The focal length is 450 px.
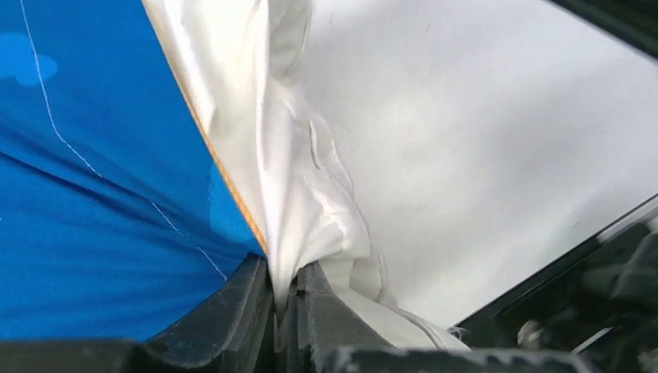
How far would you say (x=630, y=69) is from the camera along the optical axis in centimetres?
55.0

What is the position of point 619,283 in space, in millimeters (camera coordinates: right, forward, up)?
(241, 383, -81)

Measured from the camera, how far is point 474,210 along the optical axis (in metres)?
0.480

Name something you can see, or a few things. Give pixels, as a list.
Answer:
- pillowcase [19, 215]
- pillow [284, 165]

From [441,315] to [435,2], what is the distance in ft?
1.114

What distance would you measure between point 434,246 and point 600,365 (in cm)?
20.8

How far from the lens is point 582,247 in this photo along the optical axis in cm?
49.2

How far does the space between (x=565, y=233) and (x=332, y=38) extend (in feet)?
1.067

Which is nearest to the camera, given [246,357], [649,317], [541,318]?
[246,357]

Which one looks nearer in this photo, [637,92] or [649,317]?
[649,317]

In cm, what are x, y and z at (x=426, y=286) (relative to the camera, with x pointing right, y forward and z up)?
(9.6, 45.4, -10.0)

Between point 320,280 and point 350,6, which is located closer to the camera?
point 320,280

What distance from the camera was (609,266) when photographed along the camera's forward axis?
44.4 centimetres

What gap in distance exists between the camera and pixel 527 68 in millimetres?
525

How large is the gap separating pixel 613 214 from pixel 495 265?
15.4cm

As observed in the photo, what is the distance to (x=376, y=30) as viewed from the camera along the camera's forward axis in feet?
1.633

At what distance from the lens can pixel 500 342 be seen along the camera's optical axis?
45.3cm

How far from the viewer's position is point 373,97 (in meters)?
0.482
